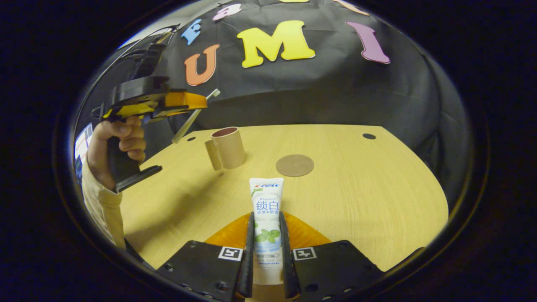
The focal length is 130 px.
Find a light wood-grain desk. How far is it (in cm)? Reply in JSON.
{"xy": [356, 197], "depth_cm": 19.8}
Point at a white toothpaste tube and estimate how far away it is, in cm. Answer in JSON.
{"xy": [267, 218], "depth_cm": 12.3}
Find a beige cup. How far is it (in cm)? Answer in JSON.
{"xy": [229, 147], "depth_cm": 31.7}
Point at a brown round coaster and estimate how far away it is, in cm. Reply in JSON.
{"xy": [295, 165], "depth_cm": 32.0}
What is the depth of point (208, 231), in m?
0.178
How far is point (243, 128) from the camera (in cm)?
64.8
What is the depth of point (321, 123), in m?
0.558
